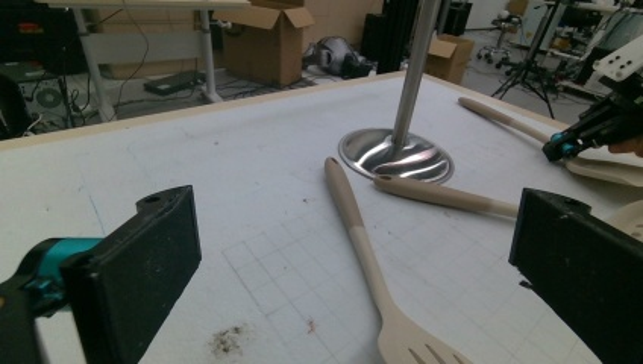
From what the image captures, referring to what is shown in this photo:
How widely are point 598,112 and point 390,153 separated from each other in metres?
0.28

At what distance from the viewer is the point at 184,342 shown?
0.20 m

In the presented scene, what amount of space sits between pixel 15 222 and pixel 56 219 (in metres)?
0.03

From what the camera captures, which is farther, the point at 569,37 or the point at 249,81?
the point at 569,37

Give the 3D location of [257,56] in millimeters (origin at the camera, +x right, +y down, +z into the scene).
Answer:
(-462, -888, 2339)

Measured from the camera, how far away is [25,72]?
132.6 cm

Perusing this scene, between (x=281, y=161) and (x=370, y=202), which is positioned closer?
(x=370, y=202)

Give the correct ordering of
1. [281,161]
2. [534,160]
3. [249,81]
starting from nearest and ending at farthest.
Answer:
1. [281,161]
2. [534,160]
3. [249,81]

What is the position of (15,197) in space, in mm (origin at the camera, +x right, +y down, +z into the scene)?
(-279, 15, 298)

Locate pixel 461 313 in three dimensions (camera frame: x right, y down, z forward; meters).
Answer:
(0.103, 0.097, 0.241)

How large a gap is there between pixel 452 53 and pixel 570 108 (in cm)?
109.8

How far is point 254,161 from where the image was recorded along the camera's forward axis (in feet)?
1.27

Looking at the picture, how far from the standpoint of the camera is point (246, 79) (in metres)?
2.48

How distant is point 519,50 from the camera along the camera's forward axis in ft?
11.68

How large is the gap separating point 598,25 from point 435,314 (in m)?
4.33

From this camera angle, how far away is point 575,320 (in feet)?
0.24

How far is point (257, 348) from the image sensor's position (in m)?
0.21

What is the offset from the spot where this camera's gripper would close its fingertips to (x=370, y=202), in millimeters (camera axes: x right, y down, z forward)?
(41, 14, 227)

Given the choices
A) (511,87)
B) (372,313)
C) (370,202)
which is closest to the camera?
(372,313)

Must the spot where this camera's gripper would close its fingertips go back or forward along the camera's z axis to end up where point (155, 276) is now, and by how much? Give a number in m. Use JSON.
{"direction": "back", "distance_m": 0.045}

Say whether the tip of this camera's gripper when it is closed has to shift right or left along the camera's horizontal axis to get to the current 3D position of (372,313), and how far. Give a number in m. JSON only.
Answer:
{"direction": "right", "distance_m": 0.026}

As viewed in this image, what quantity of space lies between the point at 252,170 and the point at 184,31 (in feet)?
6.02

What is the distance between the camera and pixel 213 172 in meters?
0.36

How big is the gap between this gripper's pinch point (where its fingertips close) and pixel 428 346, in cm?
13.3

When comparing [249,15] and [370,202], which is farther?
[249,15]

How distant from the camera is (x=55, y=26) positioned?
78.75 inches

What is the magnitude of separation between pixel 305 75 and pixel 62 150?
2366 mm
